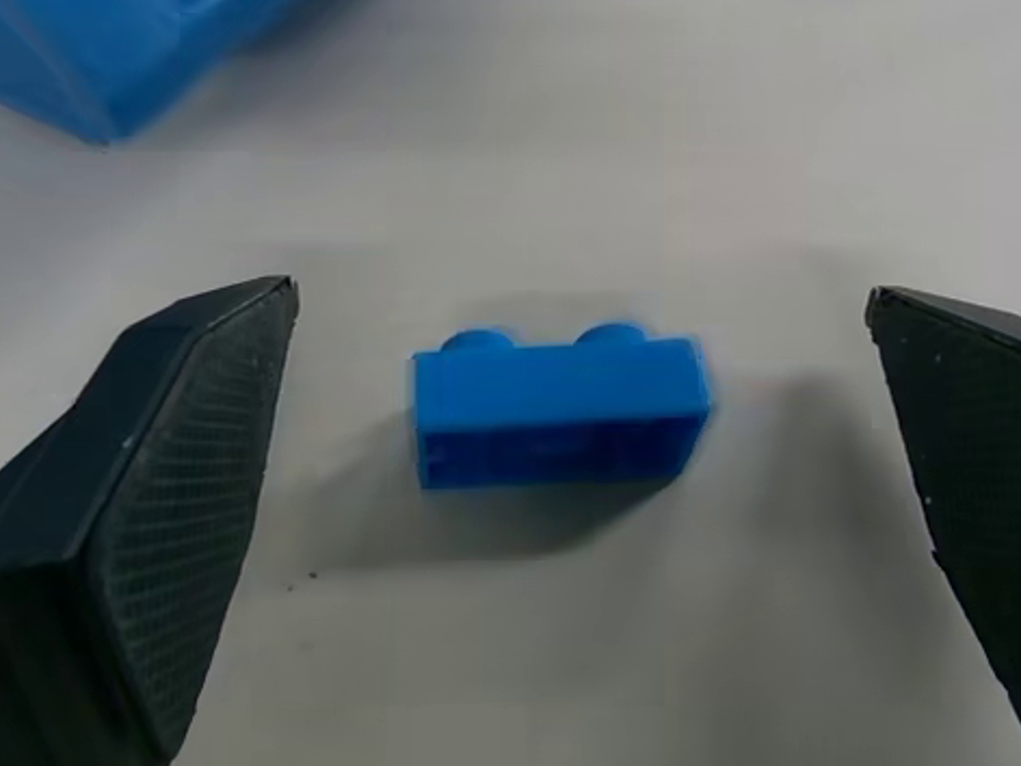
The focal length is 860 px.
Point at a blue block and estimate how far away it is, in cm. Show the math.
Pixel: (604, 407)
Edges: (413, 411), (709, 398)
Apparent size = sqrt((709 - 413)**2 + (411 - 398)**2) = 296 px
True size ~ 3.1 cm
Distance from the camera = focal length * true size / apparent size = 860 * 3.1 / 296 = 9.0 cm
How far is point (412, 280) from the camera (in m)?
0.116
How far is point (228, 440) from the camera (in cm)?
8.1
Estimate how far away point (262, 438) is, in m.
0.098
